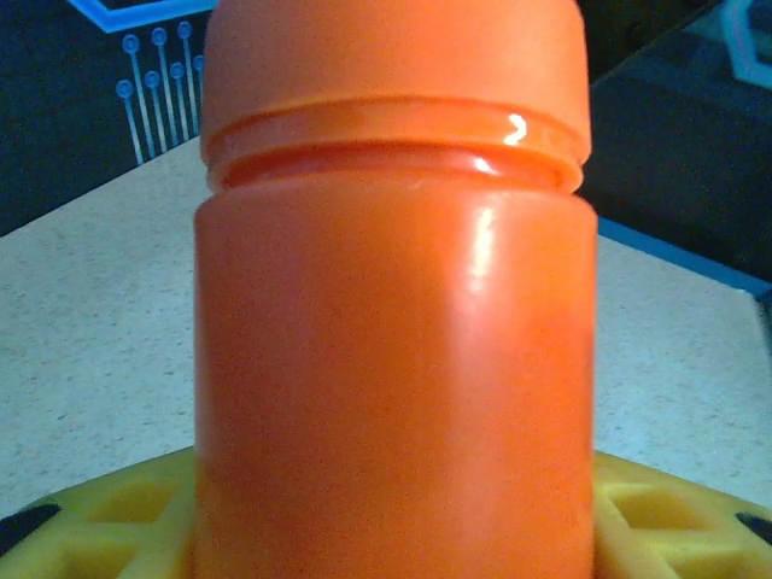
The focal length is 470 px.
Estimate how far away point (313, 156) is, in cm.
5.2
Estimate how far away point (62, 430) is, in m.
0.305
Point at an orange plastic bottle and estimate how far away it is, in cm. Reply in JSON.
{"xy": [395, 235], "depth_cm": 4.7}
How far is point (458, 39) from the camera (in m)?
0.049
